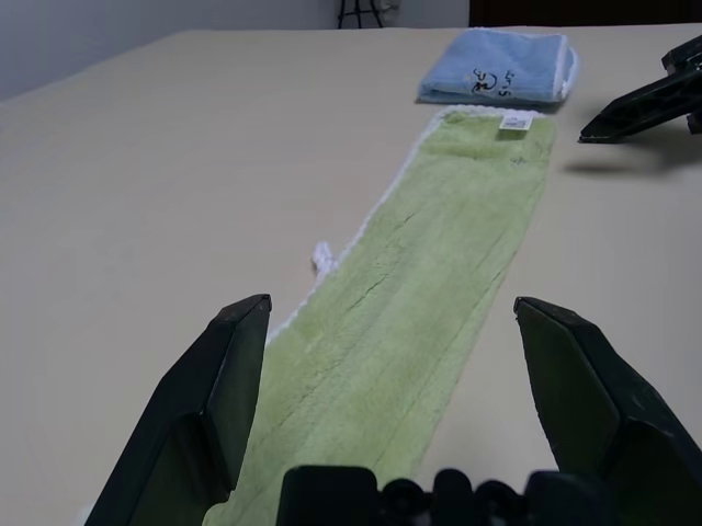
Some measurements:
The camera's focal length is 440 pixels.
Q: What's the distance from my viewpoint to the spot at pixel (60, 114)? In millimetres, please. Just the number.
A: 720
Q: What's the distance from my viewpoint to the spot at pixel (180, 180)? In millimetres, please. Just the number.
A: 465
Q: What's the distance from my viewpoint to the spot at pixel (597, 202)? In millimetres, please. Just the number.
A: 332
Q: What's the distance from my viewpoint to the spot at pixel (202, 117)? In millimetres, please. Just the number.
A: 609
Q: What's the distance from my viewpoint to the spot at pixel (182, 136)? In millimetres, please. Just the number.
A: 565
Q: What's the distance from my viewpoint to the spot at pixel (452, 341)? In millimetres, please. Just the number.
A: 245
